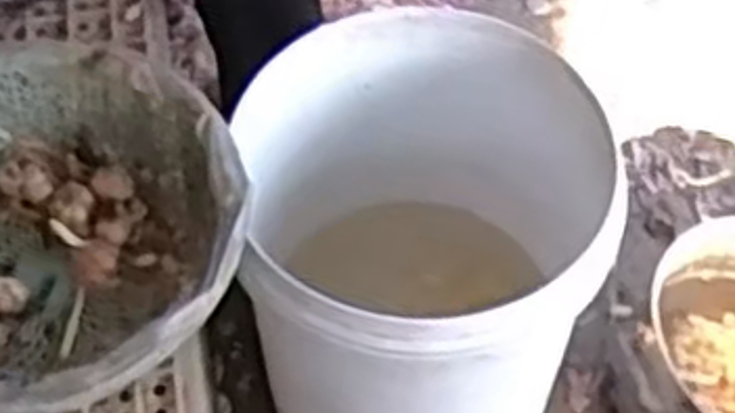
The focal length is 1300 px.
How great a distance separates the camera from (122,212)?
1135 mm

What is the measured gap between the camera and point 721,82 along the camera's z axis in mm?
1890

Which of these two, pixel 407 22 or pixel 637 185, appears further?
pixel 637 185

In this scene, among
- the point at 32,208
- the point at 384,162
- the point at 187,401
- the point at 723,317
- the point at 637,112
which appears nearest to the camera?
the point at 187,401

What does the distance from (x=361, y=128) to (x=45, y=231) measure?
31.1cm

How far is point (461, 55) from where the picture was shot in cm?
120.5

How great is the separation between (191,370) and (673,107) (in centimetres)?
98.7

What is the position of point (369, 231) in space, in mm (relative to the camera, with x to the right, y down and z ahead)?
(2, 26, 1318)

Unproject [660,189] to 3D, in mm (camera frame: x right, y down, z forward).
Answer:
(379, -22, 1679)

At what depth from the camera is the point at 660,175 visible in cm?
169.6

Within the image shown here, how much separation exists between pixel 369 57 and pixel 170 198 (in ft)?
0.73

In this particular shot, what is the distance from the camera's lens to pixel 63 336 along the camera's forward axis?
3.531ft

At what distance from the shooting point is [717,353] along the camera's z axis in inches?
58.56

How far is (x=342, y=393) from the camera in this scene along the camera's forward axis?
1.26 m

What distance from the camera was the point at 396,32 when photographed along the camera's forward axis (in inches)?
46.80

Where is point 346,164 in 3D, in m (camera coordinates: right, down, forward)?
(-0.021, -0.042, 1.283)

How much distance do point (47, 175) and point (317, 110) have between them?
251 millimetres

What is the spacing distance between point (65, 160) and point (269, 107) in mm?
198

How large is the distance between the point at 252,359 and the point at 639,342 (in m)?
0.43

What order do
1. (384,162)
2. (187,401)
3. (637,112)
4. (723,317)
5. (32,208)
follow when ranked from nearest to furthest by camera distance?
(187,401) → (32,208) → (384,162) → (723,317) → (637,112)

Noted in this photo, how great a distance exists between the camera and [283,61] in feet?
3.72

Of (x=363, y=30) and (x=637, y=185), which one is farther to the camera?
(x=637, y=185)

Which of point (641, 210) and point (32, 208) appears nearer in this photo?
point (32, 208)
